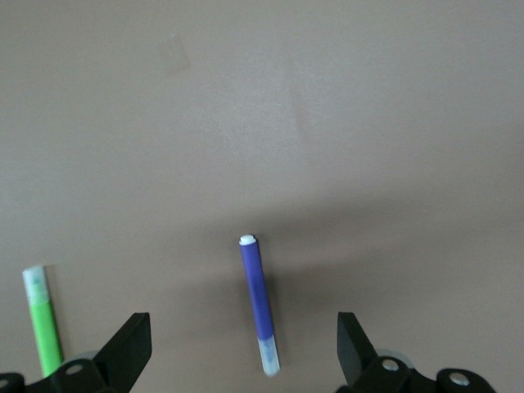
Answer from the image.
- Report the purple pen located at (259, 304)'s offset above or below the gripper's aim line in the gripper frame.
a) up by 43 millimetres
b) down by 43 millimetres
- b) down by 43 millimetres
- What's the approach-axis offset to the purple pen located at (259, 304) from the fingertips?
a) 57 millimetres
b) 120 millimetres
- b) 120 millimetres
